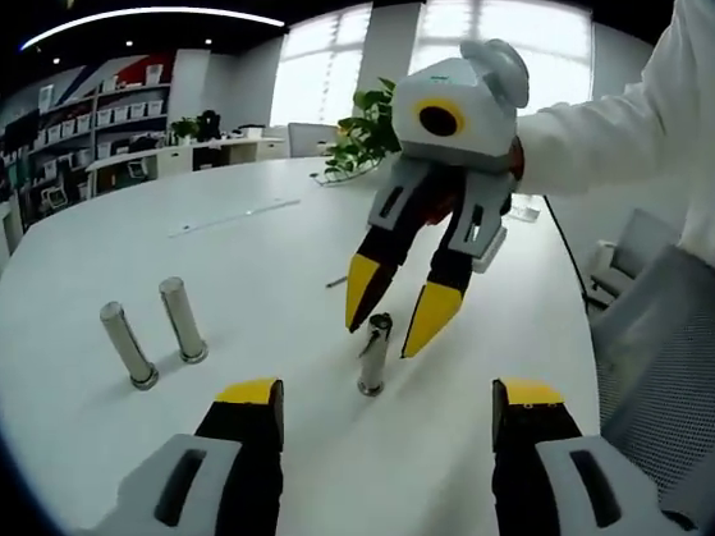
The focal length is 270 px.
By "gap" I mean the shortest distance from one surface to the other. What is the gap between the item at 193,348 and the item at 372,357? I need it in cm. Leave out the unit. 12
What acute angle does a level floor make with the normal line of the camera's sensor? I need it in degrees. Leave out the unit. 29
